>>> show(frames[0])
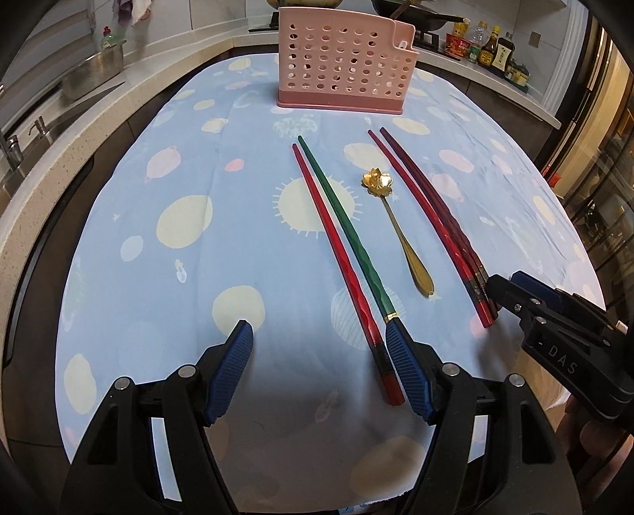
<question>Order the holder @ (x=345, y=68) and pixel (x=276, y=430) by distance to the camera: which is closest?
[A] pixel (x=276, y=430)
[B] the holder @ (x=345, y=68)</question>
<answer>[A]</answer>
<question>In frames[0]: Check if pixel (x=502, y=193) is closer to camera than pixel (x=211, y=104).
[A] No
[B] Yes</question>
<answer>[B]</answer>
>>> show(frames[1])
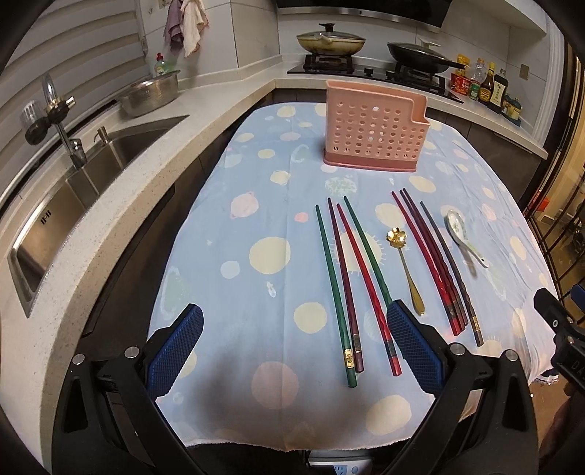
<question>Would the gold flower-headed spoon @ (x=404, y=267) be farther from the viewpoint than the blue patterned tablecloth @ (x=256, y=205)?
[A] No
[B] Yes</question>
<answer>[A]</answer>
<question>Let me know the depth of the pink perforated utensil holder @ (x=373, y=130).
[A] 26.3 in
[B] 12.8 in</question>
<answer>[B]</answer>
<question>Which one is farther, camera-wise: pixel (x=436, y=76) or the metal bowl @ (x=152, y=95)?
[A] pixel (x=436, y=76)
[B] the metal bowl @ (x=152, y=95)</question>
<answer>[A]</answer>
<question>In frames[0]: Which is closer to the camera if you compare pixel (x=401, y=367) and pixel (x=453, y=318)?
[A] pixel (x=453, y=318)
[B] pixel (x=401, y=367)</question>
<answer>[B]</answer>
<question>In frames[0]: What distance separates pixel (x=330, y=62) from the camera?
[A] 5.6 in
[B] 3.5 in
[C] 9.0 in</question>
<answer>[C]</answer>
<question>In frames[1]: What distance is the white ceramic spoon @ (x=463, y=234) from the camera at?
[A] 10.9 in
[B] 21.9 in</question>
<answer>[A]</answer>
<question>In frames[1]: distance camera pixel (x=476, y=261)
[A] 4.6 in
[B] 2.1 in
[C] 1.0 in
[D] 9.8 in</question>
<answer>[D]</answer>
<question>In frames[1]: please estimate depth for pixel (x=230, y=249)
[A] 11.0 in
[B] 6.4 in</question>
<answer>[A]</answer>
